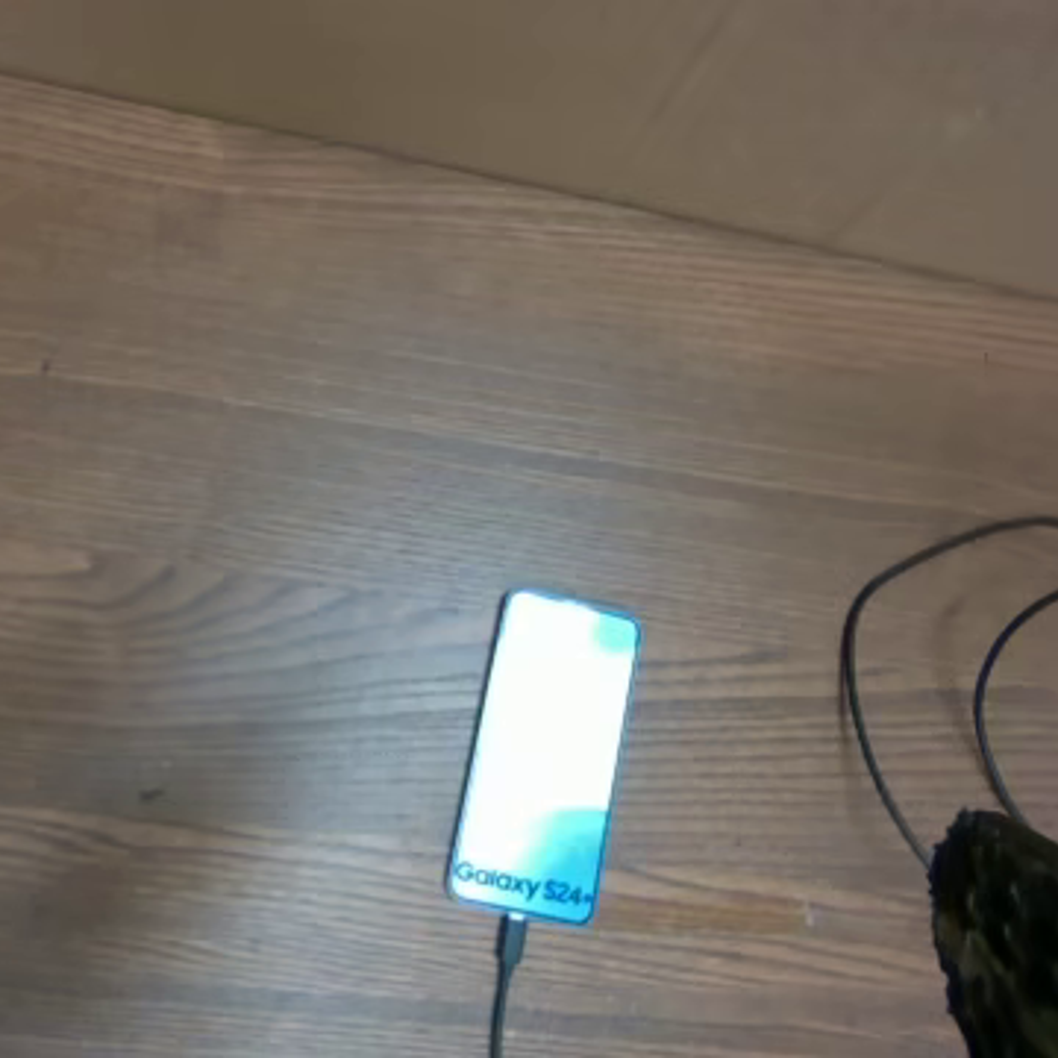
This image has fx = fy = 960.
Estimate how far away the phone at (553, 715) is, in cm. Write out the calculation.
Actual size: about 15.8 cm
Edge pixels: (518, 912), (575, 599)
Size in pixels = sqrt((575 - 518)^2 + (912 - 599)^2) = 318 px
Depth = focal length * actual size / size in pixels = 960 * 15.8 / 318 = 47.7 cm
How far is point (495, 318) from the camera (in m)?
0.542
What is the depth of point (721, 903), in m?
0.494
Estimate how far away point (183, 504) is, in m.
0.485
